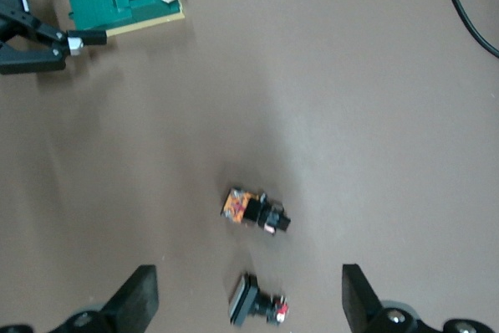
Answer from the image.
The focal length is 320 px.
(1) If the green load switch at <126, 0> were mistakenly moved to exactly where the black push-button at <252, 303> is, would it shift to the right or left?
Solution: right
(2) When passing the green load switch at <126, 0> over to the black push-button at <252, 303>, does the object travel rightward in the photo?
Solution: yes
